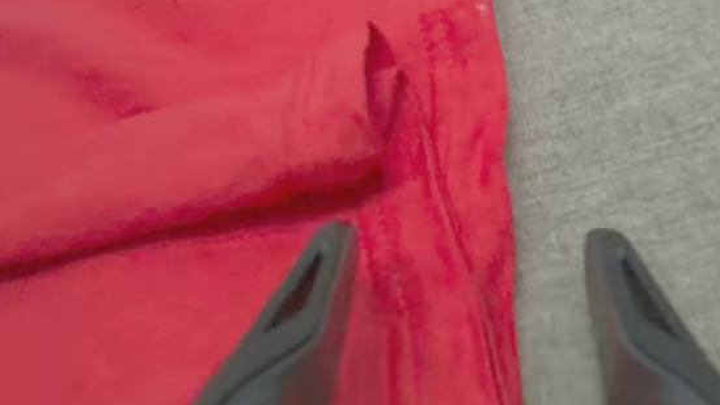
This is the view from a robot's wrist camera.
In this photo, of point (12, 98) and the red garment at pixel (36, 270), the one closer to the camera is the red garment at pixel (36, 270).
Point (716, 129) is at a depth of 4.3 in.
The camera is separated from point (559, 39) by 5.4 in.
The distance from the camera to point (96, 363) is 5.1 in.
